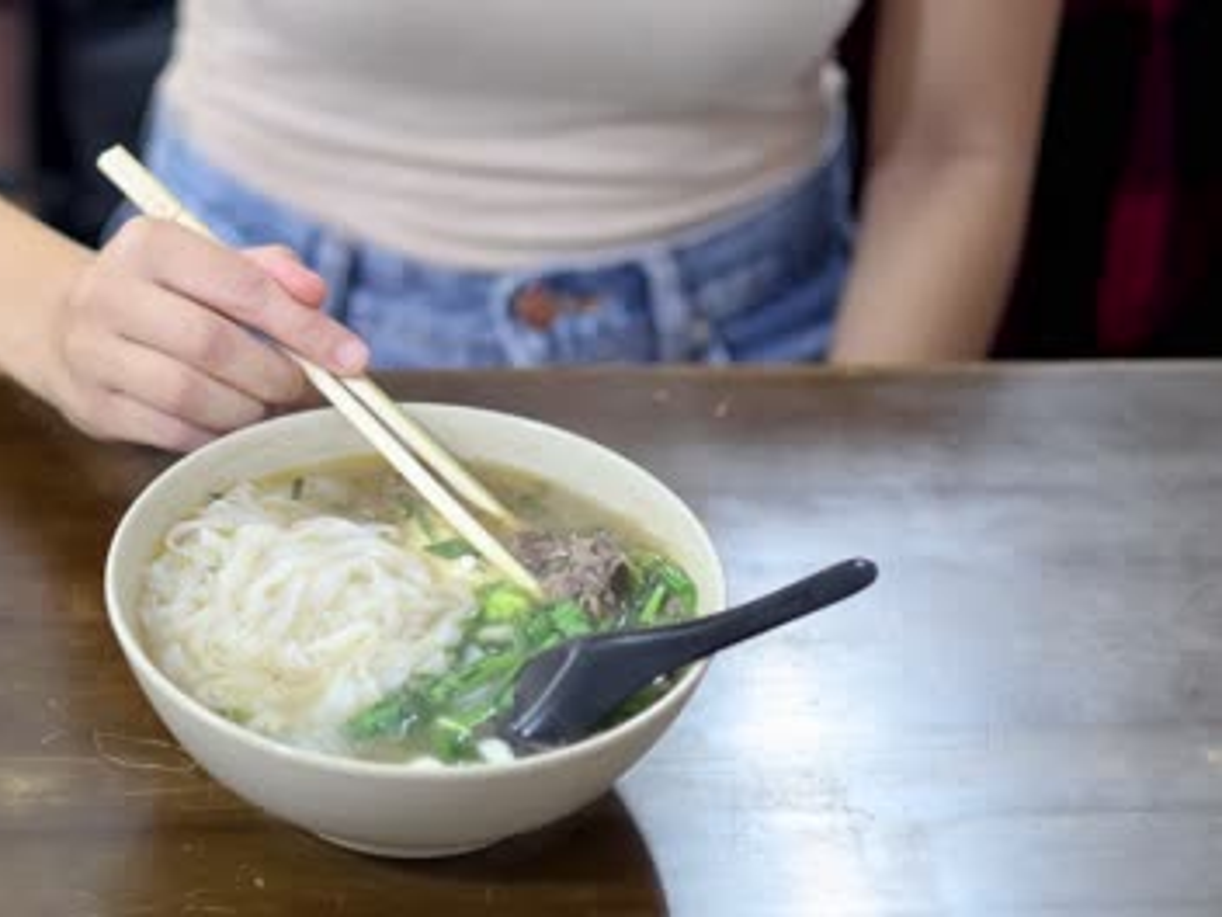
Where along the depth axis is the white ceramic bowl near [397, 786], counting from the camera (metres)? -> 0.806
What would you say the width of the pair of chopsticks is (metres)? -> 0.015
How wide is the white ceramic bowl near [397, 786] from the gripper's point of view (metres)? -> 0.166
